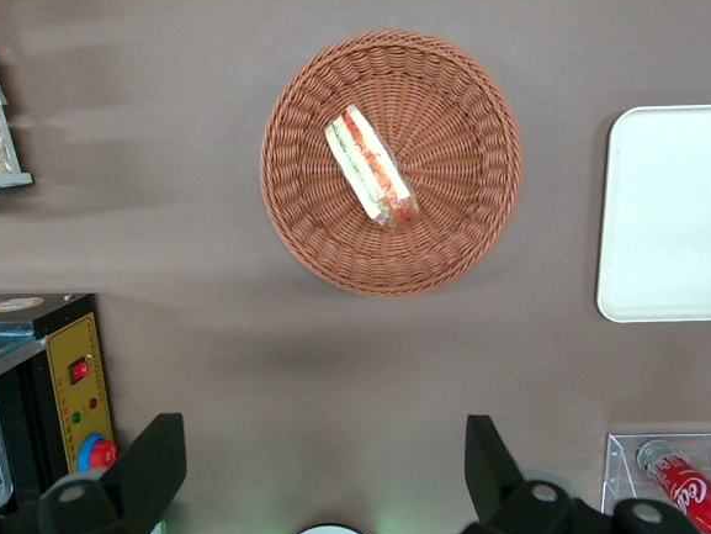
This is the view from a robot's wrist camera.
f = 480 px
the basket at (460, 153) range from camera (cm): 56.5
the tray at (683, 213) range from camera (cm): 58.0
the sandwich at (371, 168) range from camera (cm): 49.0
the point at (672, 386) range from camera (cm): 63.2
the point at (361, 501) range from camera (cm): 69.6
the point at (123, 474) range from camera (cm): 11.4
